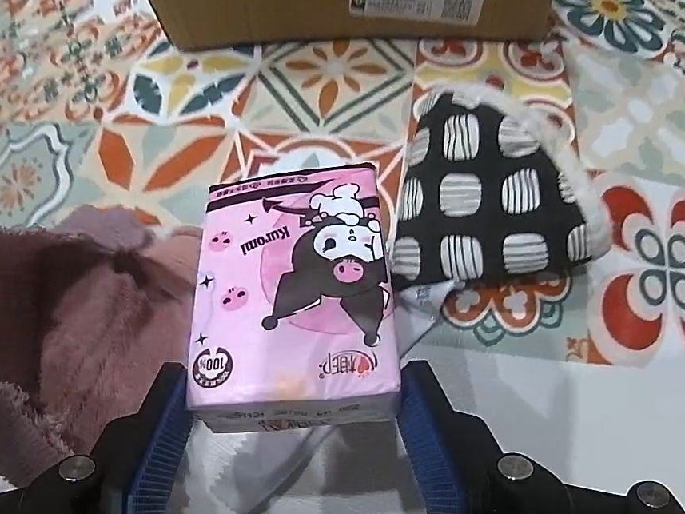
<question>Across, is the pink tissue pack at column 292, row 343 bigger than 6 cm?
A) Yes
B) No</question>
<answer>B</answer>
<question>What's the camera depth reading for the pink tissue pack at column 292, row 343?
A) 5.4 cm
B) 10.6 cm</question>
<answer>B</answer>
